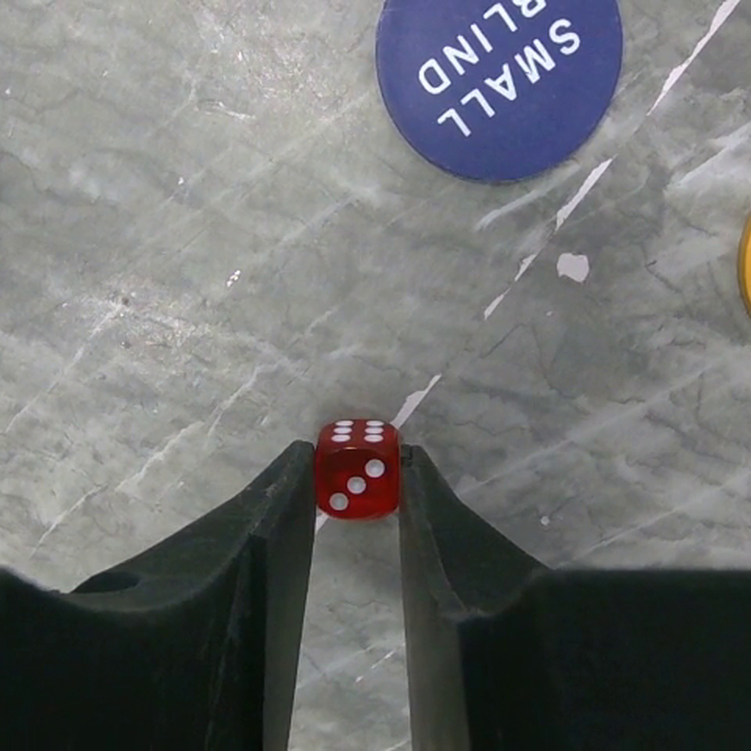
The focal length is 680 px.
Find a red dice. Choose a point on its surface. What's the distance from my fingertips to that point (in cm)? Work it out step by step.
Where the fingertips would meet: pixel (355, 457), depth ≈ 14.9 cm
Red dice: pixel (357, 454), depth ≈ 14.1 cm
Forward = object depth − fingertip depth = 14.1 − 14.9 = -0.8 cm
Right of the fingertips ≈ 0.1 cm
Down from the fingertips ≈ -0.2 cm
Distance = √(forward² + right² + down²) = √((-0.8)² + 0.1² + (-0.2)²) = 0.8 cm
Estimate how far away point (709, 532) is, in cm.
16.3
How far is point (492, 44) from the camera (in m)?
0.132
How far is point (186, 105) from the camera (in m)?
0.138
